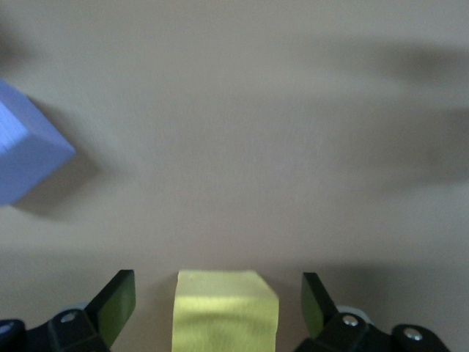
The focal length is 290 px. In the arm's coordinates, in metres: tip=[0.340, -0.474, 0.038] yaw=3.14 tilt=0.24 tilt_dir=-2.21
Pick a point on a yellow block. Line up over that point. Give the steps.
Yellow block: pixel (225, 309)
Spot straight below the gripper: (218, 286)
Gap right in the picture ≈ 0.003 m
Gap up in the picture ≈ -0.010 m
Picture right, in the arm's axes = (cos(yaw), sin(yaw)) = (cos(3.14), sin(3.14)) = (-1.000, 0.002)
Picture up, in the arm's axes = (-sin(yaw), cos(yaw)) = (-0.002, -1.000)
Move = gap right × picture right + gap up × picture up = 0.003 × (-1.000, 0.002) + (-0.010) × (-0.002, -1.000) = (-0.003, 0.010) m
Target = tip + move = (0.340, -0.474) + (-0.003, 0.010) = (0.337, -0.464) m
Distance to move = √((-0.003)² + 0.010²) = 0.010 m
Lined up already (within 0.02 m)? 0.010 < 0.02, so yes
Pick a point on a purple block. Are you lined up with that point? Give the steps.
Purple block: pixel (34, 149)
Spot straight below the gripper: (218, 286)
Gap right in the picture ≈ -0.107 m
Gap up in the picture ≈ 0.082 m
Picture right, in the arm's axes = (cos(yaw), sin(yaw)) = (cos(3.14), sin(3.14)) = (-1.000, 0.002)
Picture up, in the arm's axes = (-sin(yaw), cos(yaw)) = (-0.002, -1.000)
Move = gap right × picture right + gap up × picture up = -0.107 × (-1.000, 0.002) + 0.082 × (-0.002, -1.000) = (0.107, -0.082) m
Target = tip + move = (0.340, -0.474) + (0.107, -0.082) = (0.447, -0.556) m
Distance to move = √(0.107² + (-0.082)²) = 0.135 m
Lined up (within 0.02 m)? 0.135 ≥ 0.02, so no
